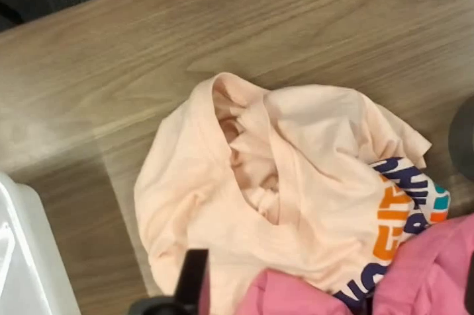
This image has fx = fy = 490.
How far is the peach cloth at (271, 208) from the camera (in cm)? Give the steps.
Actual size ≈ 23.2 cm
Opposite edges: (134, 191), (405, 225)
Size in the image = √((405 − 134)² + (225 − 191)²) = 273 px
Distance = focal length × actual size ÷ size in the image = 490 × 23.2 ÷ 273 = 41.6 cm
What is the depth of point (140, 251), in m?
0.455
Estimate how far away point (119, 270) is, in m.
0.457
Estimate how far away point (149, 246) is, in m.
0.438
